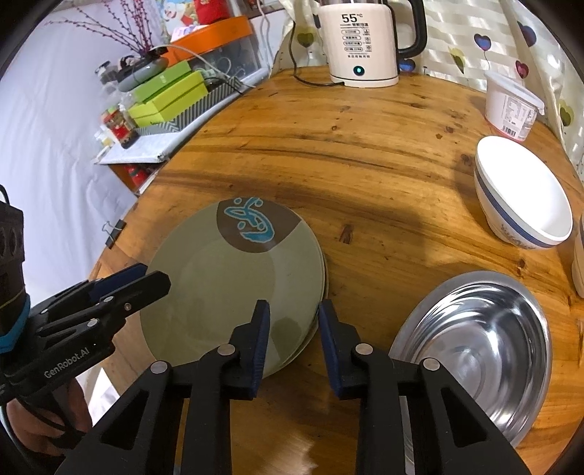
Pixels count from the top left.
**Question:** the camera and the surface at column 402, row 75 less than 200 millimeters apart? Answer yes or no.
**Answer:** no

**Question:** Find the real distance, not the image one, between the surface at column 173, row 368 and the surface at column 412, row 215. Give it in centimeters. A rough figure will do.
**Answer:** about 20 centimeters

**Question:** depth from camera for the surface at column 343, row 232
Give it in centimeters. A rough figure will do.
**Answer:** about 18 centimeters

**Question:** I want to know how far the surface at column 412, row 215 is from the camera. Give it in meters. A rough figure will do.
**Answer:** about 0.17 meters

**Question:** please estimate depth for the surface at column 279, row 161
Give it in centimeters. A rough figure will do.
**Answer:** about 25 centimeters

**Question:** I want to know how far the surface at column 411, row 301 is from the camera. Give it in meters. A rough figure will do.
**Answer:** about 0.14 meters

